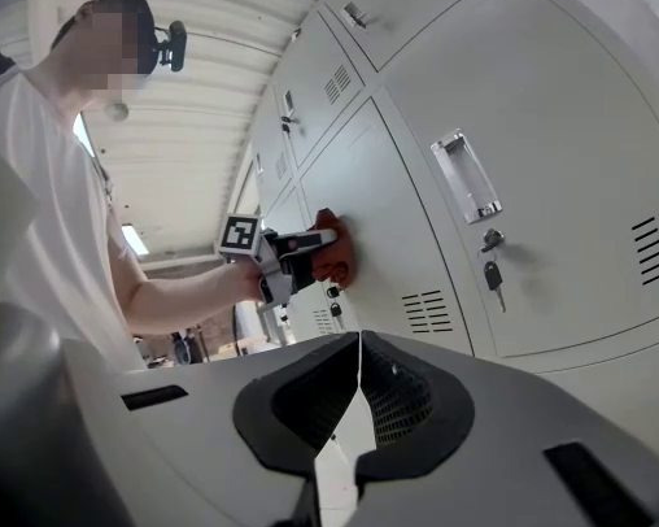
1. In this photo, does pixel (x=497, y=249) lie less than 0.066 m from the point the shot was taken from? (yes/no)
no
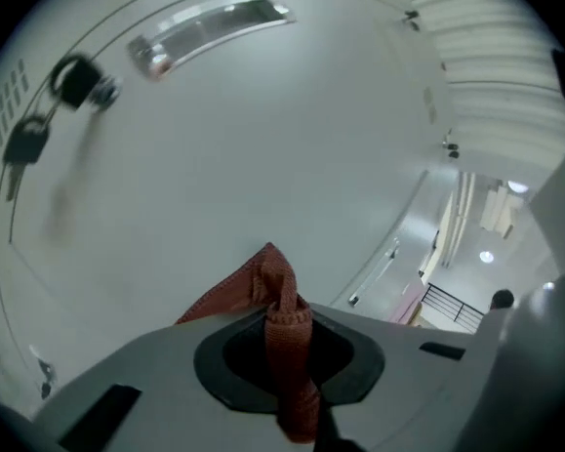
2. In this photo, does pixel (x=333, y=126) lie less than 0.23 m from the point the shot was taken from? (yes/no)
yes
